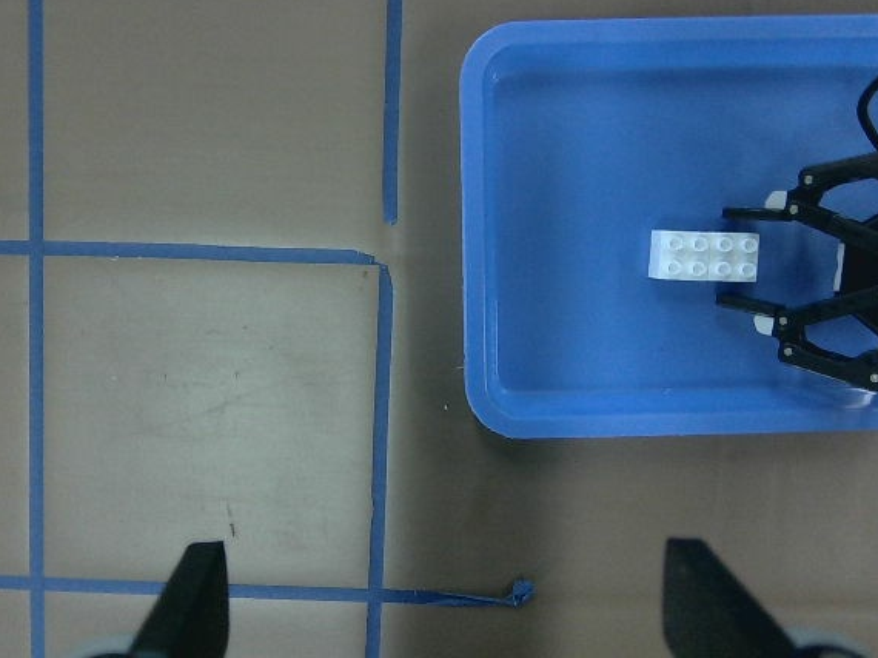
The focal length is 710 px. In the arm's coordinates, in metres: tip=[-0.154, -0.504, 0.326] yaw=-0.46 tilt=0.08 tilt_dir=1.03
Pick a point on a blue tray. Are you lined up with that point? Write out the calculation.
Blue tray: pixel (610, 133)
Spot straight below the gripper: (413, 357)
Error right in the image ≈ 0.136 m
Error up in the image ≈ 0.151 m
Image right, in the arm's axes = (cos(yaw), sin(yaw)) = (cos(-0.46), sin(-0.46)) = (0.896, -0.444)
Image up, in the arm's axes = (-sin(yaw), cos(yaw)) = (0.444, 0.896)
Move = error right × image right + error up × image up = 0.136 × (0.896, -0.444) + 0.151 × (0.444, 0.896) = (0.189, 0.075) m
Goal = tip + move = (-0.154, -0.504) + (0.189, 0.075) = (0.035, -0.429) m
Length of the move = √(0.189² + 0.075²) = 0.203 m
Lined up (within 0.02 m)? 0.203 ≥ 0.02, so no
